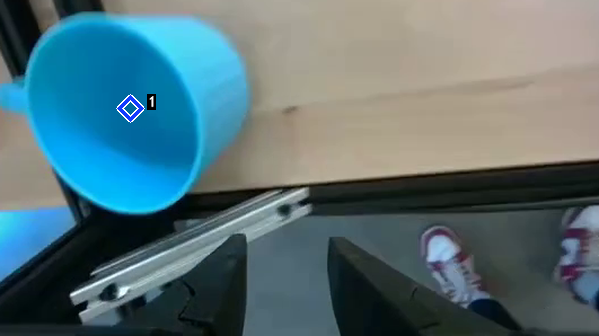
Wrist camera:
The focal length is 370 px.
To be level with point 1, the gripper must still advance 14.2cm.
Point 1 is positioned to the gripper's left.
